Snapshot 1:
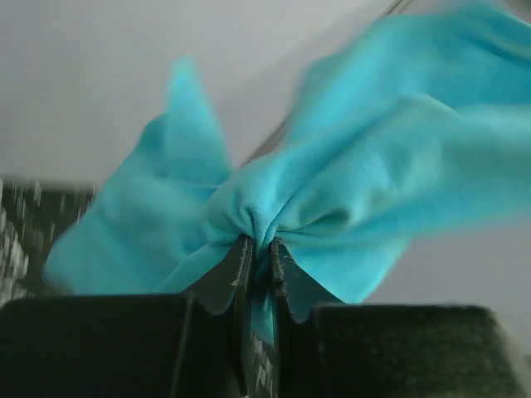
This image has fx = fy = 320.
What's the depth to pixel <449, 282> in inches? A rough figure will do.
25 inches
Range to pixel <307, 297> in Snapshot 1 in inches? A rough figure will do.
3 inches
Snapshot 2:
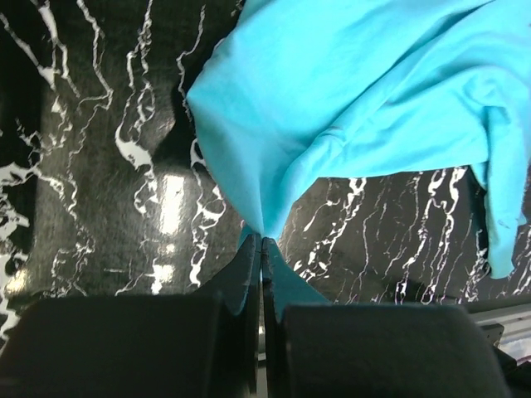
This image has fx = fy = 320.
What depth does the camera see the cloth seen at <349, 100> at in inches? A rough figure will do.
12 inches
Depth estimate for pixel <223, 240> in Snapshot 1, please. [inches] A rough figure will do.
6 inches
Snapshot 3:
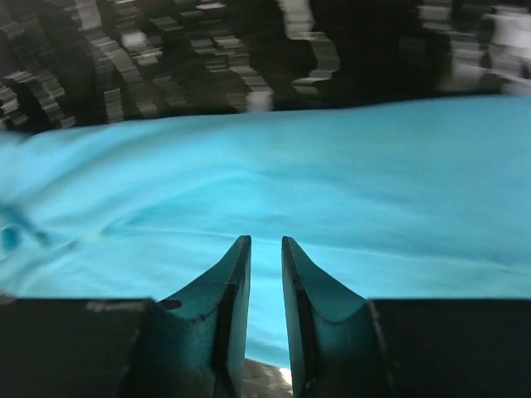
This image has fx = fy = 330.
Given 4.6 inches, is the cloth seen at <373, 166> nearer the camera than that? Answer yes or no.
No
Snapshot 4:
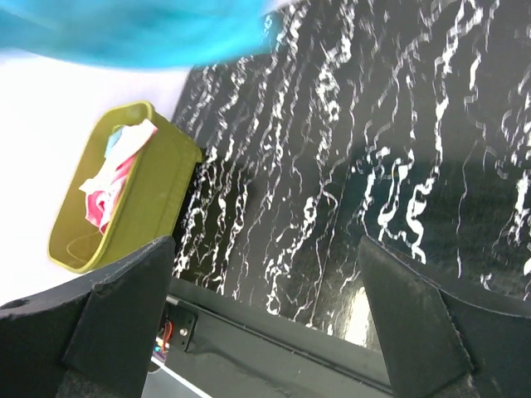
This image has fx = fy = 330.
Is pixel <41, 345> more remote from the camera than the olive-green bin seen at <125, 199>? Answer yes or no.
No
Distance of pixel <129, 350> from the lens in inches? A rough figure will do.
4 inches
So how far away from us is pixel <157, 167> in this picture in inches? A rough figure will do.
27 inches
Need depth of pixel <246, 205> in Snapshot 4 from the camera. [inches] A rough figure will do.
26 inches
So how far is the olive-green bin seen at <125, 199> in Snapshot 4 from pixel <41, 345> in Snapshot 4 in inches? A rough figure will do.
24 inches
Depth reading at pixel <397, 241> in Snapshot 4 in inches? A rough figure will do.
18 inches
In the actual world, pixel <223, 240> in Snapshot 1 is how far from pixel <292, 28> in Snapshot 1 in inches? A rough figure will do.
29 inches
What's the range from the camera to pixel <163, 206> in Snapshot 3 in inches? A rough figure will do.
9 inches
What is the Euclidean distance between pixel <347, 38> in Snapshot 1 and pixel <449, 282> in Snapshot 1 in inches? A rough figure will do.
26 inches
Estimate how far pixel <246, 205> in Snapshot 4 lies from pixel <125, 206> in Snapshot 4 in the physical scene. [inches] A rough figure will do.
9 inches
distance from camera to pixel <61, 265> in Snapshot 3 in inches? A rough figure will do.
12 inches
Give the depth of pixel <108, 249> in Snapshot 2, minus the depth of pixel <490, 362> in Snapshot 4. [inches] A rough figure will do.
7 inches
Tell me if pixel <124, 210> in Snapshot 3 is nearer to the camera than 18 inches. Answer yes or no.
Yes
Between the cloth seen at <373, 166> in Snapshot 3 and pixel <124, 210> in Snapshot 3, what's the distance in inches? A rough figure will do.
7 inches
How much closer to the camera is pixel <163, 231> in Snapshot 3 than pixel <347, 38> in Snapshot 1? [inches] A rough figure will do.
25 inches
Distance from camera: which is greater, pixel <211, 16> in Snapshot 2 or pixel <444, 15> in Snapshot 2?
Pixel <444, 15> in Snapshot 2
